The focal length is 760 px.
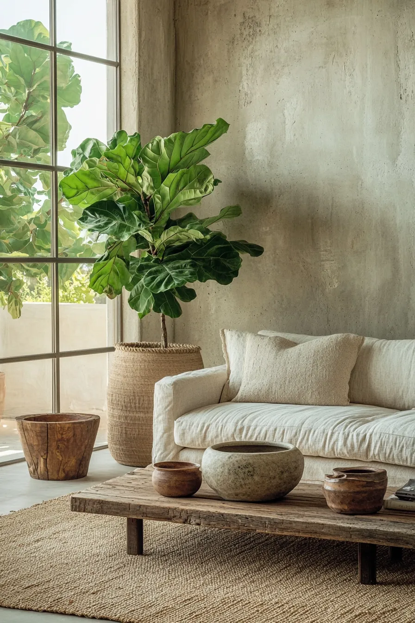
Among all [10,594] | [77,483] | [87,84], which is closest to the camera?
[10,594]

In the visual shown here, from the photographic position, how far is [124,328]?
16.3ft

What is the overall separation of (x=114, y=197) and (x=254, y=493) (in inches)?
96.0

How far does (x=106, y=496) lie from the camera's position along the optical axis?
2582 millimetres

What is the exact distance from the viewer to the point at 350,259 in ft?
14.6

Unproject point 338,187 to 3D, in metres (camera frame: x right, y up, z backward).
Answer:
(0.77, 0.73, -4.48)

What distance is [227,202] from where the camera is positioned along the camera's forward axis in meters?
4.94

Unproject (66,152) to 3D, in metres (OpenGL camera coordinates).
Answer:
(-0.85, 0.96, -4.60)

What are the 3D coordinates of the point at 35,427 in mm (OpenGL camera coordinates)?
(-870, -585, -3836)

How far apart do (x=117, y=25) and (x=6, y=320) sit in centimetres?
211

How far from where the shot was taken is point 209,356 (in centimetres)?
501

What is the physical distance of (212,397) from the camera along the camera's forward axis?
3807 mm

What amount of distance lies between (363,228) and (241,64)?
1373mm

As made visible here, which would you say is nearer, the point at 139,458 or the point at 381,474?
the point at 381,474

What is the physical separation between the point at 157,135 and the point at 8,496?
8.48ft

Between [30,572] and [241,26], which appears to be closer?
[30,572]

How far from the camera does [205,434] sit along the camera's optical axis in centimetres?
340

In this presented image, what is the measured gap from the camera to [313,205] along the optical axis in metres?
4.57

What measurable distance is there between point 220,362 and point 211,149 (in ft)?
4.59

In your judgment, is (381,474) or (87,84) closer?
(381,474)

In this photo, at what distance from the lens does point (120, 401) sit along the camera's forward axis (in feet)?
14.1

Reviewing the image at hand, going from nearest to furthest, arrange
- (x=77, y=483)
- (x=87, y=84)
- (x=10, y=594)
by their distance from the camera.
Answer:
(x=10, y=594)
(x=77, y=483)
(x=87, y=84)

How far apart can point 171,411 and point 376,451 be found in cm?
98
